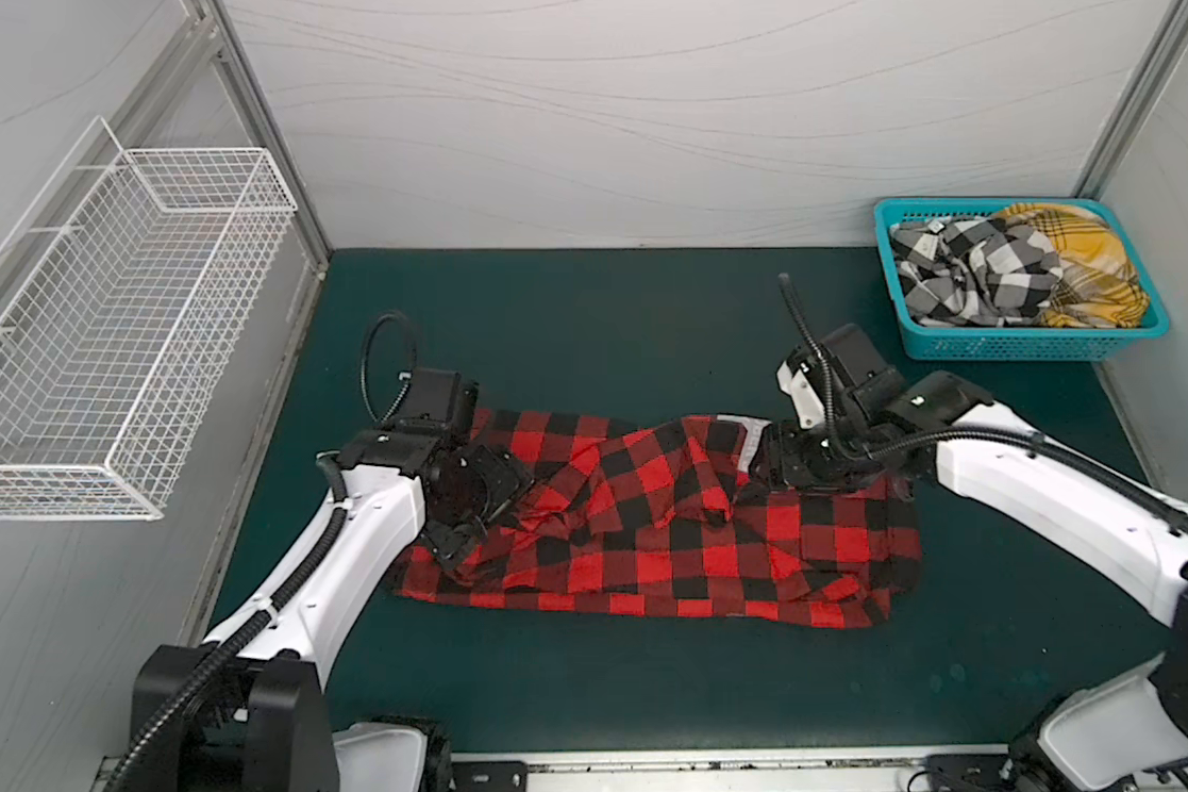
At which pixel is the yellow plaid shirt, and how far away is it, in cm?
(1098, 284), 105.3 cm
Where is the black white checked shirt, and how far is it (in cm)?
(956, 270), 111.6 cm
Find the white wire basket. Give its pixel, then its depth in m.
(79, 374), 0.697 m
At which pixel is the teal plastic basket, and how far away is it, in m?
(1014, 280), 1.066 m
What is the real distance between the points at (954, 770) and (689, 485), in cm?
38.8
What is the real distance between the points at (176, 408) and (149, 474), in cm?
5.4
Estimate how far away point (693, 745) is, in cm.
79.5
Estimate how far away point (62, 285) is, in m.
0.693
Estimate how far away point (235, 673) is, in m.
0.437
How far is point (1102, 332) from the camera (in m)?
1.040
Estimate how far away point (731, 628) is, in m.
0.867
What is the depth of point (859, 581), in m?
0.875
